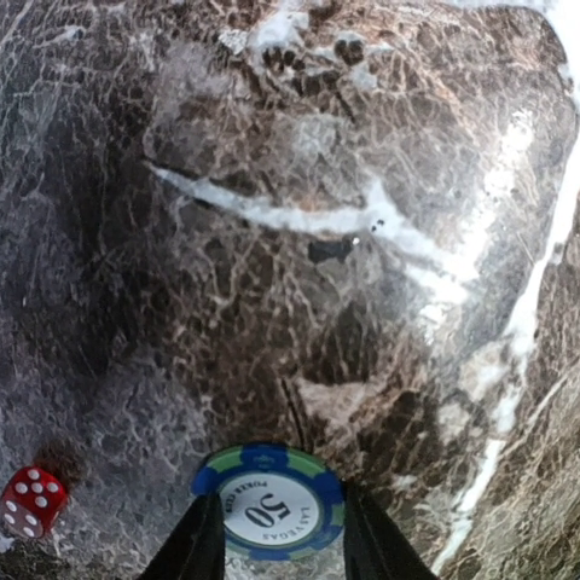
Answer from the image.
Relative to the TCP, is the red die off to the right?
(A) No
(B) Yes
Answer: A
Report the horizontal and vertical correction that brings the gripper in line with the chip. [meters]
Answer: left: 0.001 metres and up: 0.006 metres
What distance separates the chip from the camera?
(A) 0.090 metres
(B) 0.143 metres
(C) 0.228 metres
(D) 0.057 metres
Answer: A
